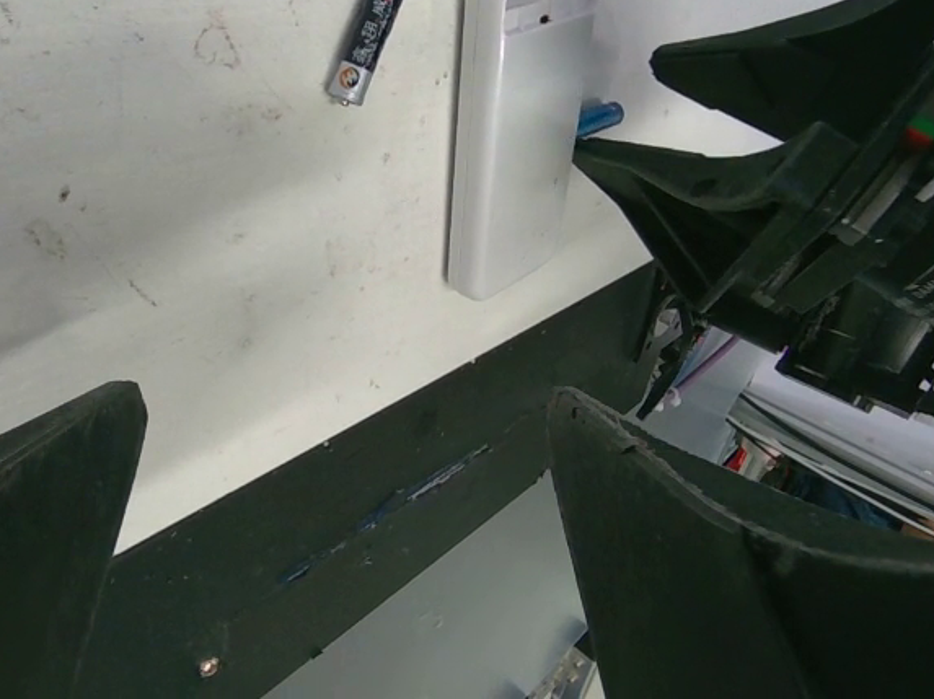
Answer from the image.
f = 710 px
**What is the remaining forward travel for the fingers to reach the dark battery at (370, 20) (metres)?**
Close to 0.095 metres.

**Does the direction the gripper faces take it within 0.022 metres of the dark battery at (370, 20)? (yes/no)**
No.

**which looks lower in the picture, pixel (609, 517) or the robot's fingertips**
In the picture, pixel (609, 517) appears lower than the robot's fingertips.

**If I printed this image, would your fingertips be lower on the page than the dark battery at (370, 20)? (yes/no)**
Yes.

